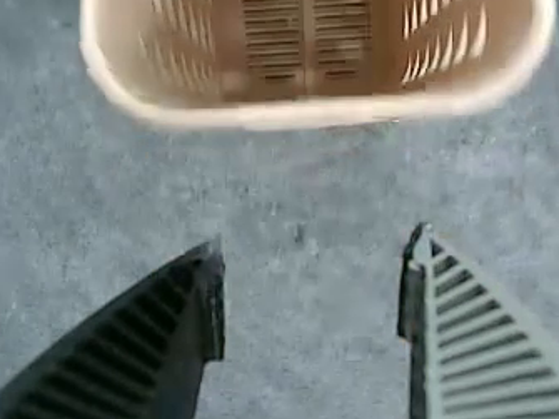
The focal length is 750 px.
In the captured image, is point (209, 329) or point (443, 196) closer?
point (209, 329)

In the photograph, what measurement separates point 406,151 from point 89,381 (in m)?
0.19

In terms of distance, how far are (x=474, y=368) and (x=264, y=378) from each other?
0.18 m

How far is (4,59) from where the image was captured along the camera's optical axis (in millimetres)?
270

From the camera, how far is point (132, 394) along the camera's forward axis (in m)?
0.10

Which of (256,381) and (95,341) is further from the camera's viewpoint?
(256,381)

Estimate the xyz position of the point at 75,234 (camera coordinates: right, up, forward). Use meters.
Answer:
(-0.074, -0.009, 0.274)

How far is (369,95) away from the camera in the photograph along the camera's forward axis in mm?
267

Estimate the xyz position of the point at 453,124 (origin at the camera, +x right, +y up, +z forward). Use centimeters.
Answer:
(6.2, 3.0, 26.8)

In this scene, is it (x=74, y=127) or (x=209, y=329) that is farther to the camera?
(x=74, y=127)

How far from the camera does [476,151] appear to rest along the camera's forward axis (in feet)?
0.88

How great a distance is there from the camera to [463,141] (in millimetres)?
268

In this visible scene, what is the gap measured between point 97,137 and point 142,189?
0.03 metres

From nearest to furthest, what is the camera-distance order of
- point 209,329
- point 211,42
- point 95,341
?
point 95,341 → point 209,329 → point 211,42

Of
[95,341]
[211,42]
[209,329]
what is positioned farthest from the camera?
[211,42]

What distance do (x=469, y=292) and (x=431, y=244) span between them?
17mm

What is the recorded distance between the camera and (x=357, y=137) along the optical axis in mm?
269

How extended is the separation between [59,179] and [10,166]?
19mm

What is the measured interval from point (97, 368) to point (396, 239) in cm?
18.3

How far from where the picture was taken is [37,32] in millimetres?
269

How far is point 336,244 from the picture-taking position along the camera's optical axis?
0.894 ft

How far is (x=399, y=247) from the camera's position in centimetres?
27.2

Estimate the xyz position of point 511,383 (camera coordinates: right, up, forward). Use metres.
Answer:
(0.029, -0.021, 0.096)
